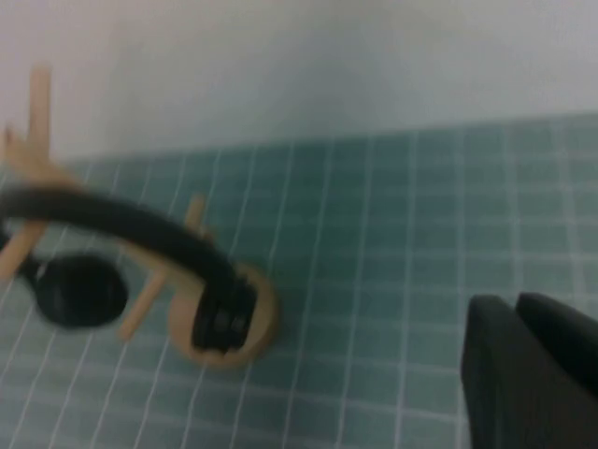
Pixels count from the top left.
> Please give distance of the spot at (x=482, y=196) from the spot at (x=339, y=269). I need it in mm.
164
> Find the depth of the spot at (x=274, y=296). I need it in mm.
564
> Quick one: depth of the spot at (x=324, y=23) (mm)?
553
> What distance separates the spot at (x=576, y=41) from the camera (mm)?
537
